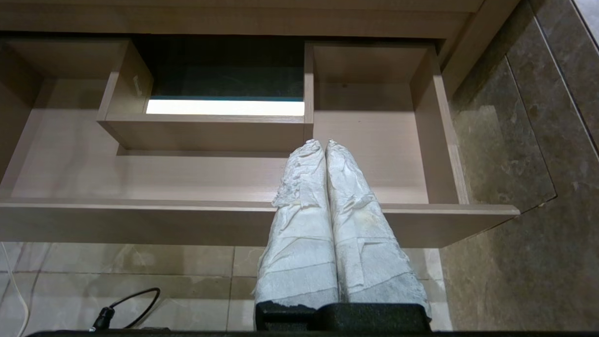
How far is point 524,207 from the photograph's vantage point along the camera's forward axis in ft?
1.883

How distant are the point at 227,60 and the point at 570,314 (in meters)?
0.904

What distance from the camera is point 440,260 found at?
882 mm

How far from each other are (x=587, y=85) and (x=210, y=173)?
67.1 cm

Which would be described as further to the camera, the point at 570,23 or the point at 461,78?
the point at 461,78

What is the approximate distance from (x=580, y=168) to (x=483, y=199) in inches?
9.39

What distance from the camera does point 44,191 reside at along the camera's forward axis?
675mm

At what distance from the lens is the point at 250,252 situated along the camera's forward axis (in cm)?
89.1

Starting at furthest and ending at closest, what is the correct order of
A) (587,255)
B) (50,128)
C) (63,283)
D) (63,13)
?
1. (63,283)
2. (50,128)
3. (63,13)
4. (587,255)

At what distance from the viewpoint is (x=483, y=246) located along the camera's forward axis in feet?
2.266

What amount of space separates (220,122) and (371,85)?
0.408 m

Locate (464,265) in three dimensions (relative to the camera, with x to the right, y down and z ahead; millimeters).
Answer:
(394, 232, 760)

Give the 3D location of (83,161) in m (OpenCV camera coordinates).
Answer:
(-0.488, -0.015, 0.706)

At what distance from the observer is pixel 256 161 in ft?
2.363

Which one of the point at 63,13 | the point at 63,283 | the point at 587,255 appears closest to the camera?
the point at 587,255

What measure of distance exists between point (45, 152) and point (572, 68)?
102.1 cm

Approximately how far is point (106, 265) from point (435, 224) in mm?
853

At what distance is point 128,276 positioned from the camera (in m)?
0.856

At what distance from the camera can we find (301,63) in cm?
89.4

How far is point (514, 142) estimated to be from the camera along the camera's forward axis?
23.50 inches

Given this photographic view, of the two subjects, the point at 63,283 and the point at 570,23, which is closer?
the point at 570,23

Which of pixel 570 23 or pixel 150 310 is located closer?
pixel 570 23

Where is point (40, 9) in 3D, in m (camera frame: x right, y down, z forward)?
(-0.486, -0.298, 0.589)
